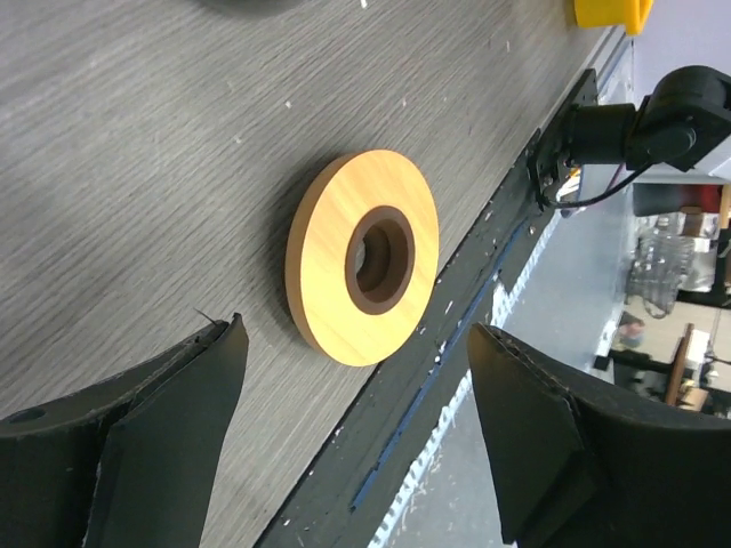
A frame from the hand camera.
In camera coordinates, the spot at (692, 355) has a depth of 270.9 centimeters.
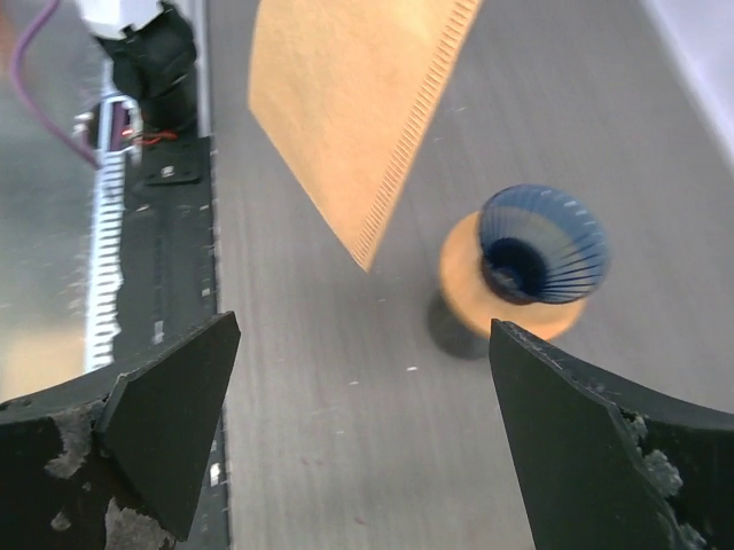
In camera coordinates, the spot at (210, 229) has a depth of 50.7 centimeters.
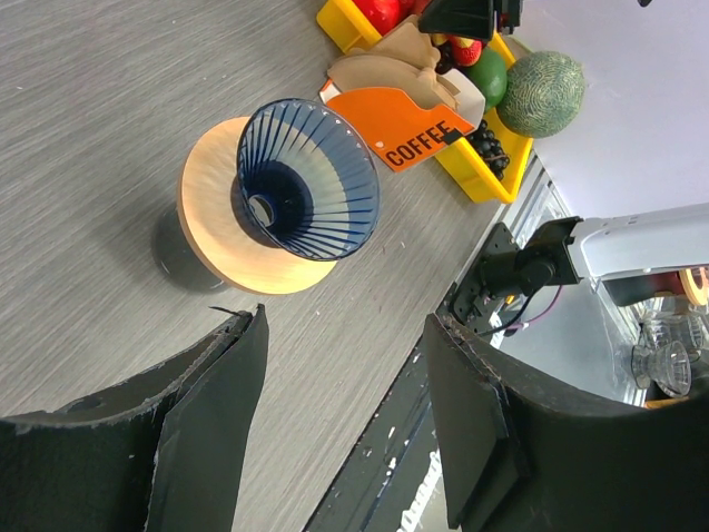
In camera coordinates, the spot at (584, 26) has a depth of 64.2 centimeters.
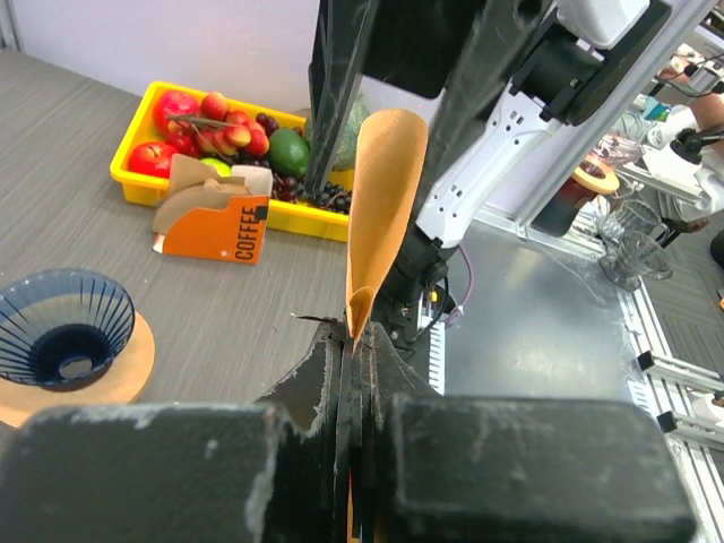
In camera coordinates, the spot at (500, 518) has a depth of 2.9 centimeters.
